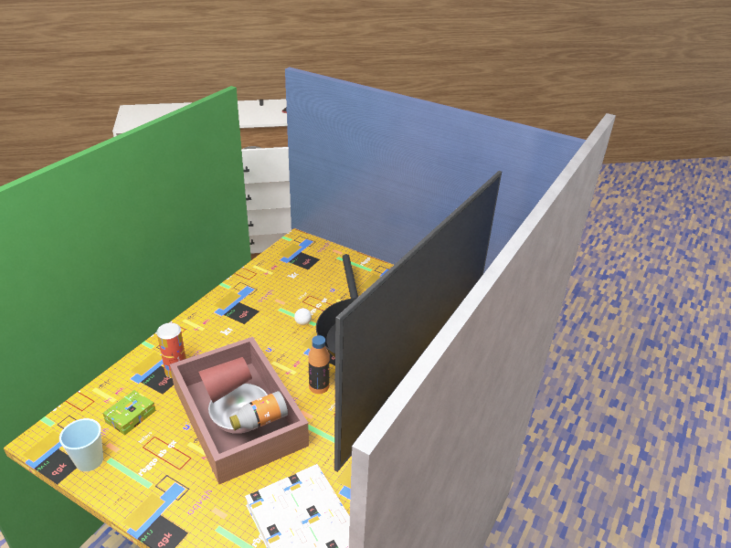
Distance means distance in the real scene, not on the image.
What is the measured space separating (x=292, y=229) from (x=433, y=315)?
816 millimetres

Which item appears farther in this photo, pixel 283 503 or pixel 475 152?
pixel 475 152

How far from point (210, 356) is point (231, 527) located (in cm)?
40.7

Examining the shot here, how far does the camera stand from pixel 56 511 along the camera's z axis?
1833 mm

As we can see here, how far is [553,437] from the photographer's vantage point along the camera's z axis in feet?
7.862

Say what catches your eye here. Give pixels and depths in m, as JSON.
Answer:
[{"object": "monitor", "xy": [406, 314], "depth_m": 1.218}, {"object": "ball", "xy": [302, 317], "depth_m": 1.643}, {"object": "cup", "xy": [81, 437], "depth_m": 1.303}, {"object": "bottle", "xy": [259, 412], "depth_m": 1.300}]

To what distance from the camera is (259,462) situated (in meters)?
1.303

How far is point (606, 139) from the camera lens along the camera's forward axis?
4.512ft

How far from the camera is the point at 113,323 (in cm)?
178.5

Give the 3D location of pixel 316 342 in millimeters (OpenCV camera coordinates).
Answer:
(-108, 152, 1404)

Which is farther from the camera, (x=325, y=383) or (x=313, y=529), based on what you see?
(x=325, y=383)

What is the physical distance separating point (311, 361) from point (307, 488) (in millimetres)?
289

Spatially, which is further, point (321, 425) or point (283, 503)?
point (321, 425)

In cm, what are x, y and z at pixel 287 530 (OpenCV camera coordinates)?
(-14.3, 47.0, 116.8)

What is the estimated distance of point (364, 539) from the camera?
0.726 metres

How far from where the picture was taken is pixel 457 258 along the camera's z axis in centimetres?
135.7

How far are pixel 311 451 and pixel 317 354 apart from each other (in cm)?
20.8

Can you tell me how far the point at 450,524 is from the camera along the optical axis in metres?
1.256
